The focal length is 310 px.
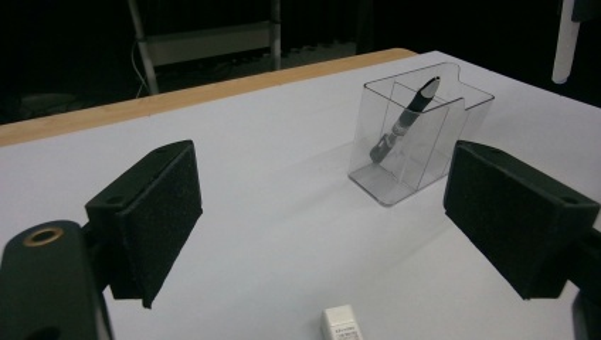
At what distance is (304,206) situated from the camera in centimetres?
29.3

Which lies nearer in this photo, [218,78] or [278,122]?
[278,122]

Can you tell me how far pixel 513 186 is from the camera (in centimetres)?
7.3

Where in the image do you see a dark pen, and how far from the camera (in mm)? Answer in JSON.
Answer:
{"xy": [406, 122], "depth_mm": 238}

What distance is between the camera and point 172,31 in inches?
75.05

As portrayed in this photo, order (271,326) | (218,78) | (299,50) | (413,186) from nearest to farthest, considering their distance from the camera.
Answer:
(271,326)
(413,186)
(218,78)
(299,50)

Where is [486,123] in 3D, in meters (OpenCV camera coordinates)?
(0.264, -0.066, 0.433)

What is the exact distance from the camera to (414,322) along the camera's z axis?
211mm

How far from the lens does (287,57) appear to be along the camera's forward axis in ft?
8.490

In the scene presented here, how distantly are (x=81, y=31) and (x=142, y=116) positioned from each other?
153.5 centimetres

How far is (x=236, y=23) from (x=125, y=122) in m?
2.022

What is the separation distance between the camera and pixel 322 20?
262.7 centimetres

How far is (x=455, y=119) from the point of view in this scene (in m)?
0.268

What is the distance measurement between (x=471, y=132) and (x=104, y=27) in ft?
5.907

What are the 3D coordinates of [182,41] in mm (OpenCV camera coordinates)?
(-639, -695, 1654)

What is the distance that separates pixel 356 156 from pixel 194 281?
182 mm

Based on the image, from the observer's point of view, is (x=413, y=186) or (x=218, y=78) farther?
(x=218, y=78)

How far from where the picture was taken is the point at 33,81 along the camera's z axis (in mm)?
1598
